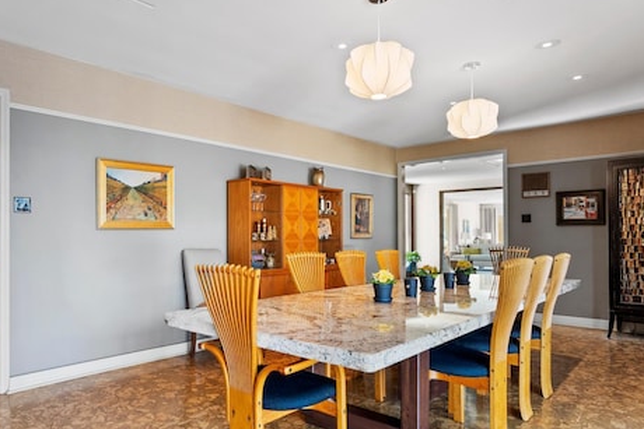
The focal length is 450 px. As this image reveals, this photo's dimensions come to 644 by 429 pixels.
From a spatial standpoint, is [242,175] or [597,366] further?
[242,175]

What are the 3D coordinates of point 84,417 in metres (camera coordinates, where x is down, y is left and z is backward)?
(1.32, 1.54, -2.74)

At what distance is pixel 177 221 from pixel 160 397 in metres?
1.75

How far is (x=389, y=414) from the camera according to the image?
118 inches

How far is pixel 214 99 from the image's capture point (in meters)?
4.68

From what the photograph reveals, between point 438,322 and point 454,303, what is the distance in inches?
25.0

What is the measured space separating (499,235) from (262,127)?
1128 centimetres

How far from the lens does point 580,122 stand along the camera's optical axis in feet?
20.0

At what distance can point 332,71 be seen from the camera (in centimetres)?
426

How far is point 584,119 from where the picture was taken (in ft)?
19.8

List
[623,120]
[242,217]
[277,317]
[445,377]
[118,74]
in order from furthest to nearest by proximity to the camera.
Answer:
[623,120] > [242,217] > [118,74] > [445,377] > [277,317]

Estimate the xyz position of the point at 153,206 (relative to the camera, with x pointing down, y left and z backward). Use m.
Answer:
(-0.08, 1.58, -4.09)

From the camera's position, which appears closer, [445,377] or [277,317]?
[277,317]

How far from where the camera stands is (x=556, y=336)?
5.41m

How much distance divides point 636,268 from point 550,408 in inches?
117

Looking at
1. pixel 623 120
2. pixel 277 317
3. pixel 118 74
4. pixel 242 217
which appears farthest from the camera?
pixel 623 120

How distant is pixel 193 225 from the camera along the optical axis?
176 inches

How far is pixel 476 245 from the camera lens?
13.5m

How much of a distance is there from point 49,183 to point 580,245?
19.8 feet

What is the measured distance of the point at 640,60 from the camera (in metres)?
4.24

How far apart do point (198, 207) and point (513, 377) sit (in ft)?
10.6

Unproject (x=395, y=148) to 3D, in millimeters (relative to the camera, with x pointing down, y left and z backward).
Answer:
(-1056, -1158, -7556)
